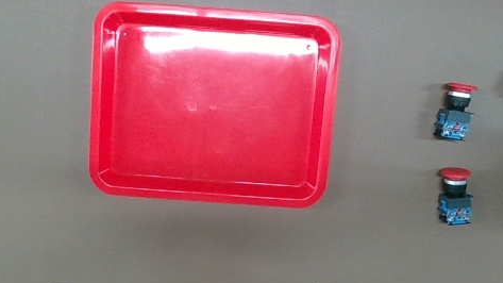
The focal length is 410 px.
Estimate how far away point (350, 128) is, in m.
0.596
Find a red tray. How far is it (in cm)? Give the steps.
Pixel: (214, 99)
Edges: (93, 96), (332, 113)
Apparent size = √((332 - 93)² + (113 - 96)²) = 240 px
Real size ≈ 33.0 cm
Depth = focal length × real size / apparent size = 410 × 33.0 / 240 = 56.4 cm
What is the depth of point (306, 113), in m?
0.592
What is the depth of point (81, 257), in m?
0.618
